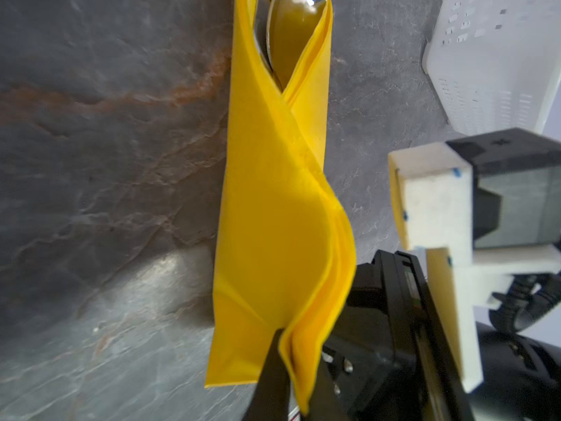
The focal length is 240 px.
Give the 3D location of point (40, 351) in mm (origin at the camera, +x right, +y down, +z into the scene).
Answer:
(-87, 48, 90)

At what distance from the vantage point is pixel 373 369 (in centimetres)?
10.1

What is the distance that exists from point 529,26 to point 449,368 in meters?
0.230

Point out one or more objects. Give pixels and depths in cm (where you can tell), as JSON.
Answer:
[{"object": "silver spoon bowl", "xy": [289, 39], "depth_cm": 11.7}, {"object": "napkin", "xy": [277, 218]}]

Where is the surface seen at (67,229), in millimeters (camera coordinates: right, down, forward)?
(-74, 6, 85)

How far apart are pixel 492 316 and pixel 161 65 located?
0.579 ft

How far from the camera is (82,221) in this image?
0.088m

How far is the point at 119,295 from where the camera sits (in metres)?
0.103

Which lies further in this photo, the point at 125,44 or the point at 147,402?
the point at 147,402

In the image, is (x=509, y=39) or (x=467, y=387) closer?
(x=467, y=387)

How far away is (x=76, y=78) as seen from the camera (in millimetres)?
77

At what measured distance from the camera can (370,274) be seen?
132mm

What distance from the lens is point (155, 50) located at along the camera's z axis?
0.088 metres

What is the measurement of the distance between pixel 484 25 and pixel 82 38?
0.280 meters

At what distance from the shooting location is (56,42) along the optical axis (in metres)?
0.072

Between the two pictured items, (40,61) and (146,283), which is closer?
(40,61)

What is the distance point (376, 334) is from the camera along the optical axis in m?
0.103
